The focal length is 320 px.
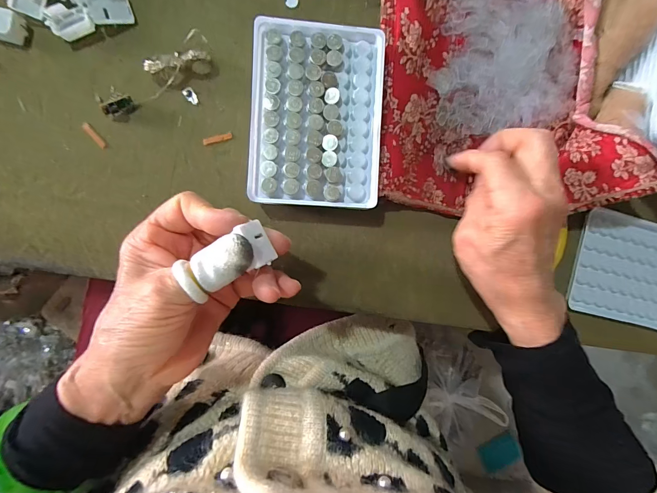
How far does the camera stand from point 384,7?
0.256 m

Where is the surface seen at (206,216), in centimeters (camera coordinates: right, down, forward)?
(-7.0, -1.8, 18.5)

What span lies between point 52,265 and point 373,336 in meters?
0.290

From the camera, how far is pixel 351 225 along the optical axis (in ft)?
0.879

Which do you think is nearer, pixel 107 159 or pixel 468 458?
pixel 107 159

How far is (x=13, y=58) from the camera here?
23.0 cm

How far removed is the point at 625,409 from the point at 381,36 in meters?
1.553

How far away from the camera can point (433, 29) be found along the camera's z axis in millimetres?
262

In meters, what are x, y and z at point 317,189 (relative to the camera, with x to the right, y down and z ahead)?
(-0.008, -0.041, 0.233)

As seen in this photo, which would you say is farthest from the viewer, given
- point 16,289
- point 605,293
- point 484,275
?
point 16,289

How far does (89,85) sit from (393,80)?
0.753 ft

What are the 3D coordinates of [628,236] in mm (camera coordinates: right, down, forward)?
(276, -9, 301)

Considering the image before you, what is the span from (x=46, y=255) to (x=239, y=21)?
230 millimetres

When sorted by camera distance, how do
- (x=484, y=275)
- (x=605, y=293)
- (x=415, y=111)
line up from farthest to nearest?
(x=605, y=293) → (x=415, y=111) → (x=484, y=275)

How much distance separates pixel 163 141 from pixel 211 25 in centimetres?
9.8

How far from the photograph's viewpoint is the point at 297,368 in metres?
0.279

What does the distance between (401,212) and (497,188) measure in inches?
3.01

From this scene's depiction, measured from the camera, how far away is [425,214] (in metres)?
0.275

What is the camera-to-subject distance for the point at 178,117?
246 mm

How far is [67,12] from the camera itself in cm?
22.6

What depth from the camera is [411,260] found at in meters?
0.275

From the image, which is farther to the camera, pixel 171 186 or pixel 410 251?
pixel 410 251
